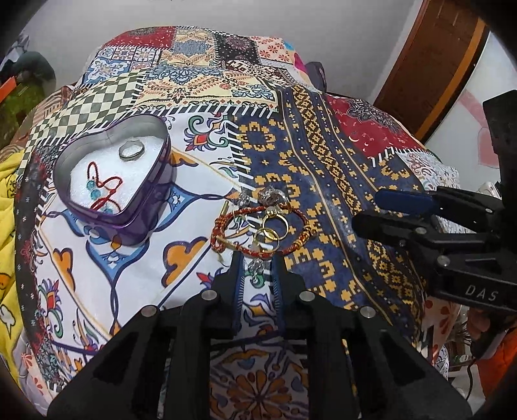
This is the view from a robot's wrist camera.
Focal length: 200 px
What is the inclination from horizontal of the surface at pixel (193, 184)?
approximately 0°

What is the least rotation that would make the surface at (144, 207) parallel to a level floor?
approximately 89°

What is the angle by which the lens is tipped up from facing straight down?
approximately 37°

